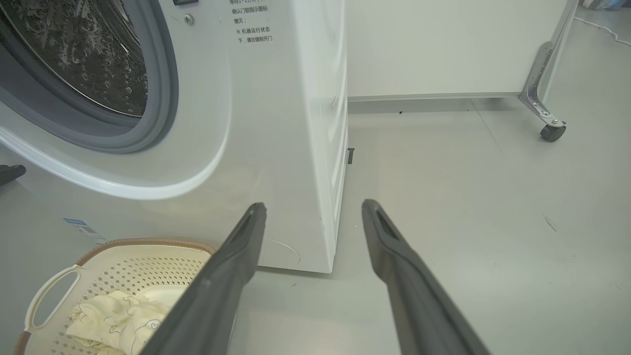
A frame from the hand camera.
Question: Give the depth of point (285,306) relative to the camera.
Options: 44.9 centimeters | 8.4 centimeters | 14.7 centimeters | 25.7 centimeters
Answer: 44.9 centimeters

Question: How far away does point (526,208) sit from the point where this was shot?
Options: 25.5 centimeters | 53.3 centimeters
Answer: 53.3 centimeters

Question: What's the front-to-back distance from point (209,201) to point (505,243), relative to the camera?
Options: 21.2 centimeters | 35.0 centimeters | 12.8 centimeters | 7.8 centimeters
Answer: 12.8 centimeters

